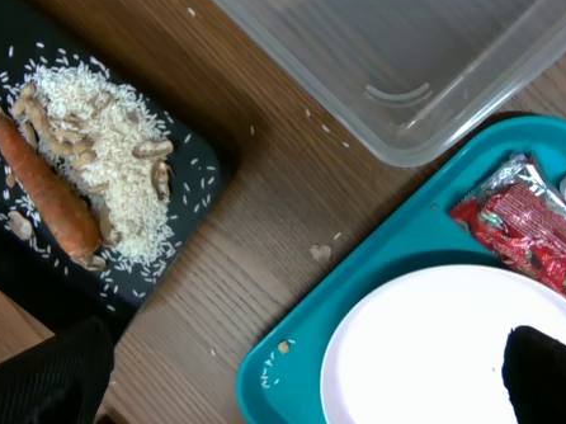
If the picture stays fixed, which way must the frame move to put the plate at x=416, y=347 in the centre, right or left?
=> right
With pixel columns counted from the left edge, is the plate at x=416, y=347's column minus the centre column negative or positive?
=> positive
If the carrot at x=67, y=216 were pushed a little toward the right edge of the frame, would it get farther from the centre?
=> no
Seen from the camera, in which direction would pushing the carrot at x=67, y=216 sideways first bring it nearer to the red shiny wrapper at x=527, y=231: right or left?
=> right
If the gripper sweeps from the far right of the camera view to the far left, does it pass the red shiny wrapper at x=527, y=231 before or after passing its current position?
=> before
